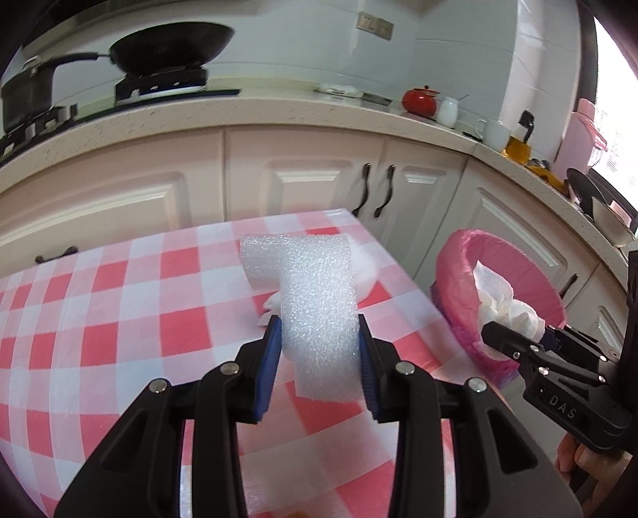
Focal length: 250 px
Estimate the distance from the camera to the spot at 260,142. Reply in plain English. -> It's about 13.2 inches away.
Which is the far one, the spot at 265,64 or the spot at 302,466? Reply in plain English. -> The more distant is the spot at 265,64.
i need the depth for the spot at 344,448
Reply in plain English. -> It's roughly 6.6 inches from the lens.
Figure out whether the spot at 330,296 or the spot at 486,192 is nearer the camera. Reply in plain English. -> The spot at 330,296, by the look of it.
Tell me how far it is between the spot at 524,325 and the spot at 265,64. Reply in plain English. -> About 38.1 inches, straight-line.
